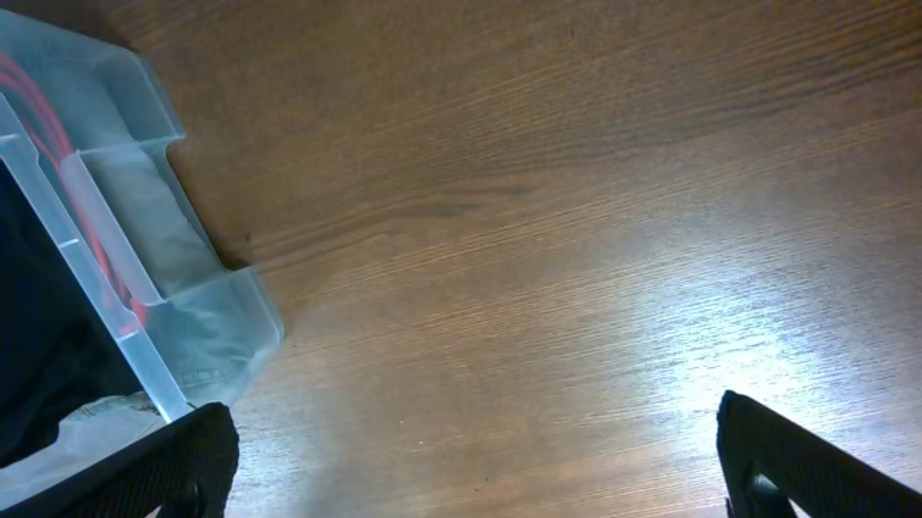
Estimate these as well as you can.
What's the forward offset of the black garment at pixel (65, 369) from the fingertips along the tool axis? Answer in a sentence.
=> Along where the gripper points, the separation between its tips and the black garment at pixel (65, 369) is 0.182 m.
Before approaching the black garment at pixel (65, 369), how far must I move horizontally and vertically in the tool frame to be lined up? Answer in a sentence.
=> To line the gripper up with the black garment at pixel (65, 369) in its own frame, it should move 0.268 m to the left and 0.129 m down.
